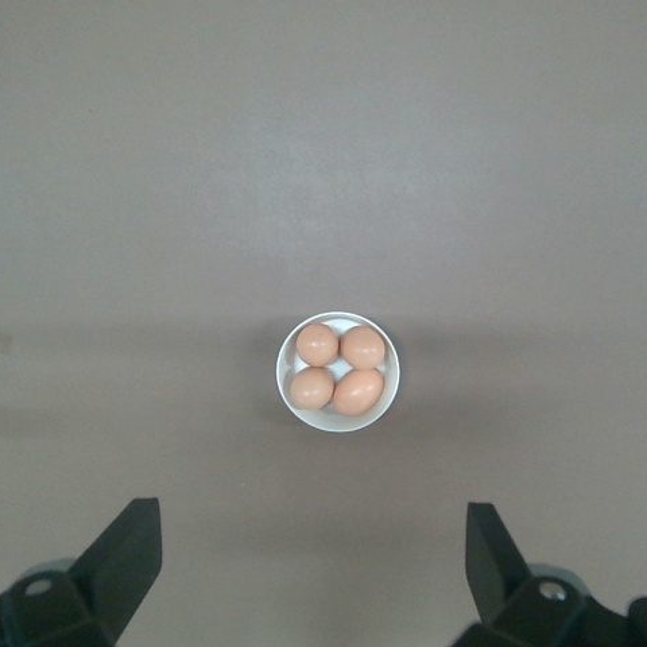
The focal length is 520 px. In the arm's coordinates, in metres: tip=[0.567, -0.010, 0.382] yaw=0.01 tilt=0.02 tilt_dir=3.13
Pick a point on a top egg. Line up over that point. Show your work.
Top egg: pixel (317, 343)
Going straight down, the gripper lands at: (346, 347)
Error right in the picture ≈ -0.027 m
Error up in the picture ≈ 0.005 m
Picture right, in the arm's axes = (cos(yaw), sin(yaw)) = (cos(0.01), sin(0.01)) = (1.000, 0.010)
Picture up, in the arm's axes = (-sin(yaw), cos(yaw)) = (-0.010, 1.000)
Move = error right · picture right + error up · picture up = -0.027 · (1.000, 0.010) + 0.005 · (-0.010, 1.000) = (-0.027, 0.005) m
Goal = tip + move = (0.567, -0.010) + (-0.027, 0.005) = (0.540, -0.005) m
Distance to move = √((-0.027)² + 0.005²) = 0.027 m
Lined up to begin with (within 0.02 m)? 0.027 ≥ 0.02, so no
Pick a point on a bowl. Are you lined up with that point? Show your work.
Bowl: pixel (324, 418)
Going straight down, the gripper lands at: (346, 347)
Error right in the picture ≈ -0.023 m
Error up in the picture ≈ -0.072 m
Picture right, in the arm's axes = (cos(yaw), sin(yaw)) = (cos(0.01), sin(0.01)) = (1.000, 0.010)
Picture up, in the arm's axes = (-sin(yaw), cos(yaw)) = (-0.010, 1.000)
Move = error right · picture right + error up · picture up = -0.023 · (1.000, 0.010) + (-0.072) · (-0.010, 1.000) = (-0.022, -0.072) m
Goal = tip + move = (0.567, -0.010) + (-0.022, -0.072) = (0.545, -0.082) m
Distance to move = √((-0.022)² + (-0.072)²) = 0.075 m
Lined up (within 0.02 m)? 0.075 ≥ 0.02, so no
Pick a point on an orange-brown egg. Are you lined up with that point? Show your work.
Orange-brown egg: pixel (312, 387)
Going straight down, the gripper lands at: (346, 347)
Error right in the picture ≈ -0.032 m
Error up in the picture ≈ -0.037 m
Picture right, in the arm's axes = (cos(yaw), sin(yaw)) = (cos(0.01), sin(0.01)) = (1.000, 0.010)
Picture up, in the arm's axes = (-sin(yaw), cos(yaw)) = (-0.010, 1.000)
Move = error right · picture right + error up · picture up = -0.032 · (1.000, 0.010) + (-0.037) · (-0.010, 1.000) = (-0.032, -0.037) m
Goal = tip + move = (0.567, -0.010) + (-0.032, -0.037) = (0.535, -0.047) m
Distance to move = √((-0.032)² + (-0.037)²) = 0.049 m
Lined up (within 0.02 m)? 0.049 ≥ 0.02, so no
